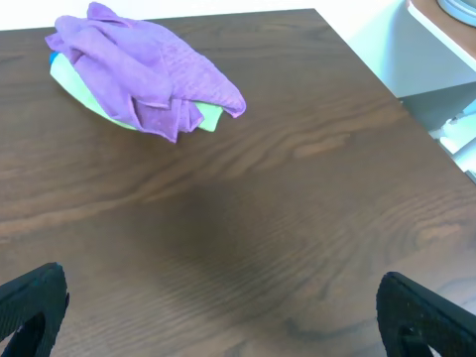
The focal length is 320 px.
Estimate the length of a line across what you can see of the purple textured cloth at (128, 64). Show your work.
Real size ≈ 23.7 cm
Endpoints: (64, 16), (202, 120)
Apparent size = sqrt((202 - 64)^2 + (120 - 16)^2) = 173 px
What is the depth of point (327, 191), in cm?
44.3
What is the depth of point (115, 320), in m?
0.308
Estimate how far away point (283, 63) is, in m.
0.580
